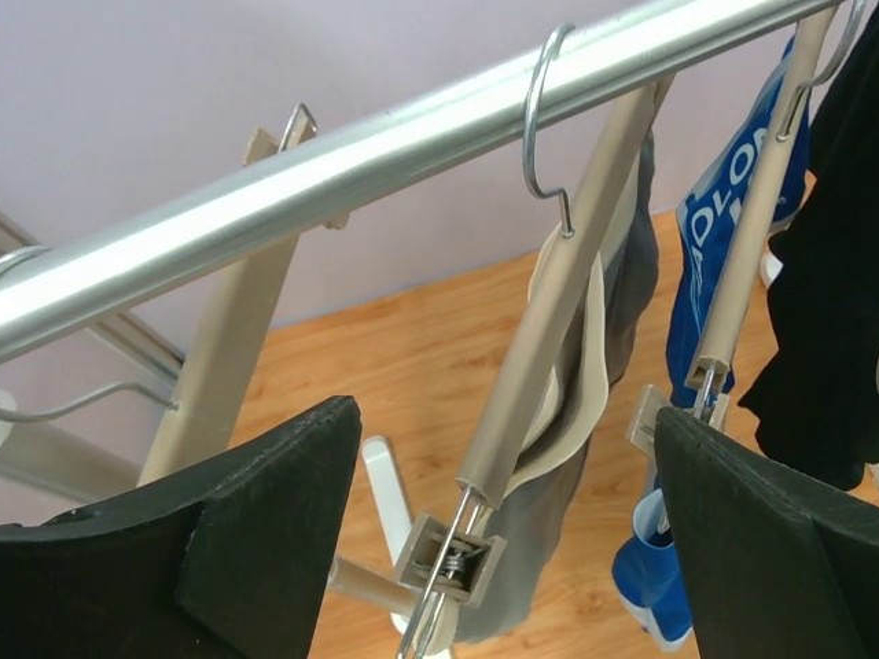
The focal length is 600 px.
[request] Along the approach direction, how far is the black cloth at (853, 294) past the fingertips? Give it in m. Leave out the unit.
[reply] 0.122
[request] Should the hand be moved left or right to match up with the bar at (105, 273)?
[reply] left
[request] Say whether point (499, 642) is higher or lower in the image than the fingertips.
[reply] lower
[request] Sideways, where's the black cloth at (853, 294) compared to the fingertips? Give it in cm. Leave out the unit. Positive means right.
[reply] +17.3
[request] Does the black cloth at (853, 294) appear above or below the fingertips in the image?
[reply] above
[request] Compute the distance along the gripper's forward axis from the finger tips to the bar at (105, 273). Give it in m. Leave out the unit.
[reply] 0.019
